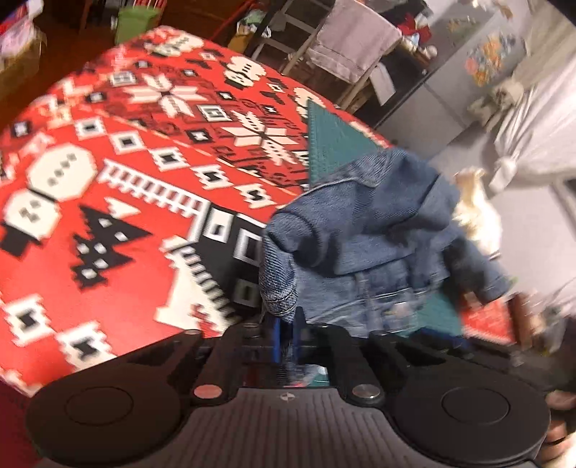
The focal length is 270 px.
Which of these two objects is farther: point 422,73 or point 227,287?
point 422,73

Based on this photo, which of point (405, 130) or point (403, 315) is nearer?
point (403, 315)

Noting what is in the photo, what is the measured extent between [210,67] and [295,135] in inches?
7.13

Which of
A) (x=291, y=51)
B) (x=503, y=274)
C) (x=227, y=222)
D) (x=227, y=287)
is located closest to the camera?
(x=227, y=287)

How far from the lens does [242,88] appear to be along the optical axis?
34.5 centimetres

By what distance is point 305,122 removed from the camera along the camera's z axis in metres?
0.383

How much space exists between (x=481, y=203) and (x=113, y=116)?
73.2cm

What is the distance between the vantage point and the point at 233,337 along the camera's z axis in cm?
9.4

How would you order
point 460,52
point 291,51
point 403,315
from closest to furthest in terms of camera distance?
point 403,315 < point 460,52 < point 291,51

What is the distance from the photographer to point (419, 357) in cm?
7.8

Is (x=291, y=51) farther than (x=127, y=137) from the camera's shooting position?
Yes

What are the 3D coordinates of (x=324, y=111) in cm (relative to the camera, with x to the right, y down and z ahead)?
(6.6, -26.2, 44.9)

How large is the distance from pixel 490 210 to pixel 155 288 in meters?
0.755

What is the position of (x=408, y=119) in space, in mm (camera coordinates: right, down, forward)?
(798, -880, 1499)

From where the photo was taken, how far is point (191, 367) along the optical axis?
0.078 meters

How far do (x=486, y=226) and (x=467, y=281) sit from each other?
12.83 inches

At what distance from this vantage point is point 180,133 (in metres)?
0.238

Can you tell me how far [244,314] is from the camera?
7.50 inches

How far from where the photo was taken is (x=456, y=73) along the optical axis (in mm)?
1139

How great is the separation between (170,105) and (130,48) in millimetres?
176

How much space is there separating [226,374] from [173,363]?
18 millimetres

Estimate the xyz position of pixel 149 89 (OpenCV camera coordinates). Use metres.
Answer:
(-0.166, -0.194, 0.245)

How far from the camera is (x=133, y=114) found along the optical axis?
8.46 inches
